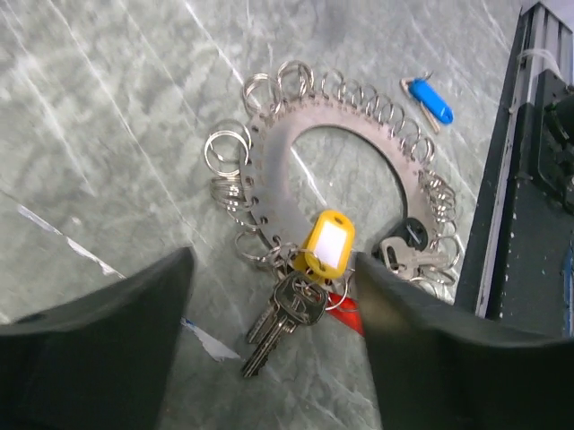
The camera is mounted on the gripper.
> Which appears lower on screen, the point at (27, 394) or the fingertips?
The point at (27, 394)
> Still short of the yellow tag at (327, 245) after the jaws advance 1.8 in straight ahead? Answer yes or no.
No
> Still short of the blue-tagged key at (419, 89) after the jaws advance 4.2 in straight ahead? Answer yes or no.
Yes
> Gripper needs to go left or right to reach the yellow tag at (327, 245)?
right
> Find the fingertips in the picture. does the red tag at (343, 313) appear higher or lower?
Lower
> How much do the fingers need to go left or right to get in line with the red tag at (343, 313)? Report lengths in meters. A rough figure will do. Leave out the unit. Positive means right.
0.04
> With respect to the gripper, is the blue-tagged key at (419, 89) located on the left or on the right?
right
